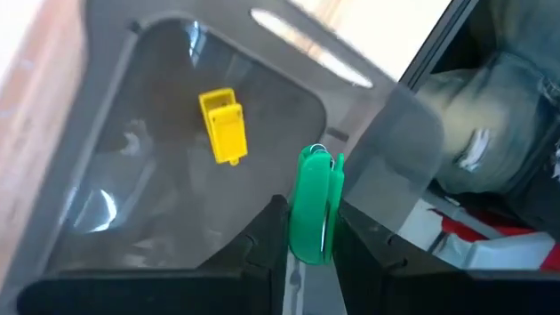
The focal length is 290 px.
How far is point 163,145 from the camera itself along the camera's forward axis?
169 millimetres

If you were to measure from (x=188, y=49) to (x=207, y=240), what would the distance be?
128 mm

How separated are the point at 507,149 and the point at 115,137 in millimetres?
605

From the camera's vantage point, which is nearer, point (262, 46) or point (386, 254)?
point (386, 254)

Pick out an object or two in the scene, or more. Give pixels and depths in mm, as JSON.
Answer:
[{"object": "grey bin", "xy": [129, 201], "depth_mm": 173}, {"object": "green staple remover", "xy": [316, 201], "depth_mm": 94}, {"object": "yellow staple remover", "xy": [223, 127], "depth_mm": 156}]

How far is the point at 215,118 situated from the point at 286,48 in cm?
6.6

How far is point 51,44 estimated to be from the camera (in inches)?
5.21

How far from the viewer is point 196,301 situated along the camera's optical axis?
0.117 ft

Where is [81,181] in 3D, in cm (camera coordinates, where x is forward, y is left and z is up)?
(15.8, 11.0, -1.3)

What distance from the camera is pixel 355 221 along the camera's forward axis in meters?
0.083

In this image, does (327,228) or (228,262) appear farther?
(327,228)

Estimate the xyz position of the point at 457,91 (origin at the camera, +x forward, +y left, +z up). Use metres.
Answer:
(0.505, -0.315, 0.118)

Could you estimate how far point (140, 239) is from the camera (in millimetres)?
185

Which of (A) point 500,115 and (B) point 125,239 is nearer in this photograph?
(B) point 125,239

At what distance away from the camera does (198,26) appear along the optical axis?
6.08 inches

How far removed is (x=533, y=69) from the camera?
1.610 feet

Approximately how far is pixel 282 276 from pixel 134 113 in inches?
4.93

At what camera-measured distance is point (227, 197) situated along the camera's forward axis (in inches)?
7.84
